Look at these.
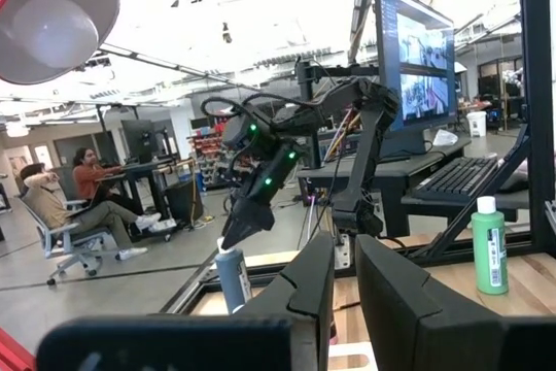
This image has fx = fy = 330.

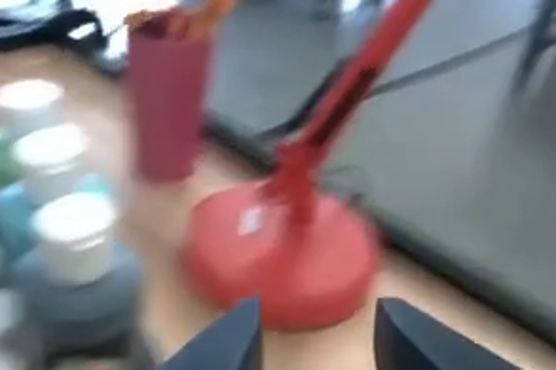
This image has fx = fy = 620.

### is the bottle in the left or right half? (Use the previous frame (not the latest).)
right

